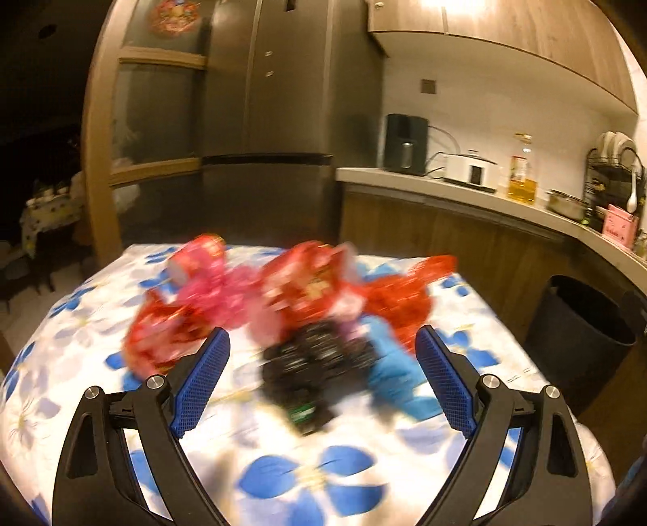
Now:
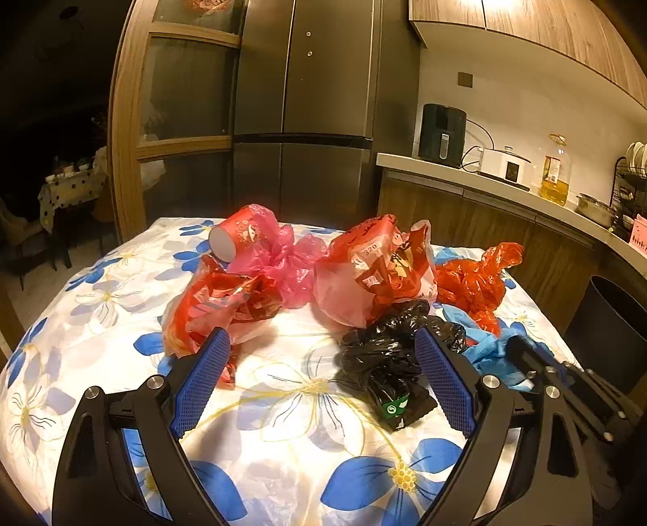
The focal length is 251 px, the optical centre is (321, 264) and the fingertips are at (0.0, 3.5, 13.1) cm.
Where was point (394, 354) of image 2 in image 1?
[298, 369]
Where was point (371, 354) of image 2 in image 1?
[278, 368]
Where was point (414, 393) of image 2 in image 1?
[315, 403]
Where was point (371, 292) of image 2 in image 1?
[283, 314]
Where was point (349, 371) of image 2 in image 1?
[266, 382]
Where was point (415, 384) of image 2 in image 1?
[319, 395]
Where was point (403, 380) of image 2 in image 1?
[309, 390]
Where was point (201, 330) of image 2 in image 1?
[149, 349]
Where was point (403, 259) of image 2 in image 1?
[323, 281]
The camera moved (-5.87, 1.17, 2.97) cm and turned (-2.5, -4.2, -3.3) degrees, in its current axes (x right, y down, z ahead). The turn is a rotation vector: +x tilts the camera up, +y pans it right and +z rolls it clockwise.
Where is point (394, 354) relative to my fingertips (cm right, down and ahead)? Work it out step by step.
Match in image 1: (298, 369)
Lens distortion: too large to triangulate
Estimated depth ≈ 14.7 cm
Right of the camera ≈ 4.6 cm
Down from the camera ≈ 5.7 cm
Offset = (right, down, depth) − fingertips = (4.6, 5.7, 14.7) − (0.0, 3.5, 13.1) = (4.6, 2.2, 1.6) cm
Would the fingertips close on that exact spot? no
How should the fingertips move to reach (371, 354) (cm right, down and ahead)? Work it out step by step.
Match in image 1: (278, 368)
Lens distortion: too large to triangulate
Estimated depth ≈ 15.4 cm
Right of the camera ≈ 3.2 cm
Down from the camera ≈ 5.9 cm
Offset = (right, down, depth) − fingertips = (3.2, 5.9, 15.4) − (0.0, 3.5, 13.1) = (3.2, 2.4, 2.3) cm
Would the fingertips close on that exact spot? no
